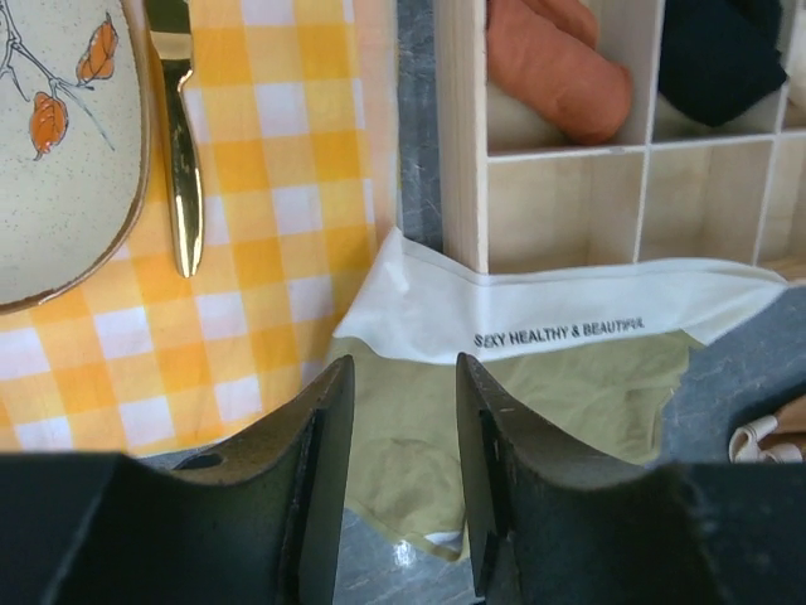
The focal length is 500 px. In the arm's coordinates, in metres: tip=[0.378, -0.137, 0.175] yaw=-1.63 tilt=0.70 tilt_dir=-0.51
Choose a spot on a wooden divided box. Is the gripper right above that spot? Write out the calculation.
Wooden divided box: pixel (678, 188)
Spot straight below the gripper: (317, 274)
Offset right in the image ≈ 0.271 m
Offset up in the image ≈ 0.045 m
Image right, in the arm's axes = (cos(yaw), sin(yaw)) = (cos(-1.63), sin(-1.63)) = (-0.059, -0.998)
Image up, in the arm's axes = (-sin(yaw), cos(yaw)) = (0.998, -0.059)
Move = offset right * image right + offset up * image up = 0.271 * (-0.059, -0.998) + 0.045 * (0.998, -0.059) = (0.029, -0.273) m
New position = tip + move = (0.378, -0.137) + (0.029, -0.273) = (0.407, -0.410) m
Distance to move = sqrt(0.029^2 + (-0.273)^2) = 0.275 m
Lined up (within 0.02 m)? 0.275 >= 0.02, so no
